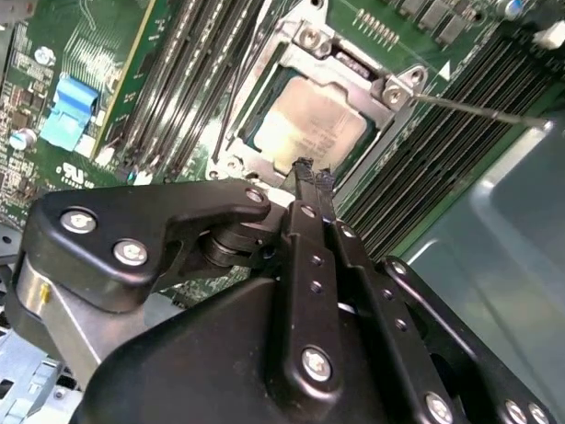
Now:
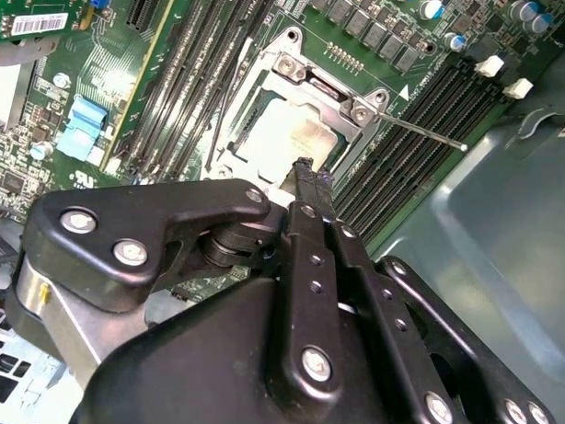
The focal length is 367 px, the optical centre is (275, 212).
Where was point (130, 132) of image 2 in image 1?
[124, 117]
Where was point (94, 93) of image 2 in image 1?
[83, 71]
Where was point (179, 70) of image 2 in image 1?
[183, 43]
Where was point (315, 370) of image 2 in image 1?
on the gripper
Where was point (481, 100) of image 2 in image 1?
[536, 79]
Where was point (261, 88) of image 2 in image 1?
[279, 65]
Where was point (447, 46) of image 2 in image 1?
[500, 13]
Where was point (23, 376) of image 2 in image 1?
[4, 397]
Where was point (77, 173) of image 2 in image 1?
[65, 166]
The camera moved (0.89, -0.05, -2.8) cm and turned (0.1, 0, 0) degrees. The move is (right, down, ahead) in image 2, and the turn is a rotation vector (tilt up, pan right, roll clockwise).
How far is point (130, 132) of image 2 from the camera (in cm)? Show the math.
Same point in image 1: (124, 117)
Lens distortion: small
Corrected for the turn = (124, 117) rotated by (-0.1, 0, 0) degrees = (124, 118)
Shift in y = 118 − 132 = -14 px
Pixels from centre = 118 − 212 = -94 px
Depth = (focal length × move down − pixels from centre × move ahead) ÷ shift = (367 × (-0.05) − (-94) × (-2.8)) ÷ (-14) = (-18.35 − 263.2) ÷ (-14) = -281.55 ÷ (-14) = 20.1 cm
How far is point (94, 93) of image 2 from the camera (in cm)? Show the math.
Same point in image 1: (83, 71)
Lens distortion: small
Corrected for the turn = (83, 71) rotated by (-0.1, 0, 0) degrees = (83, 72)
Shift in y = 72 − 93 = -21 px
Pixels from centre = 72 − 212 = -140 px
Depth = (focal length × move down − pixels from centre × move ahead) ÷ shift = (367 × (-0.05) − (-140) × (-2.8)) ÷ (-21) = (-18.35 − 392) ÷ (-21) = -410.35 ÷ (-21) = 19.5 cm
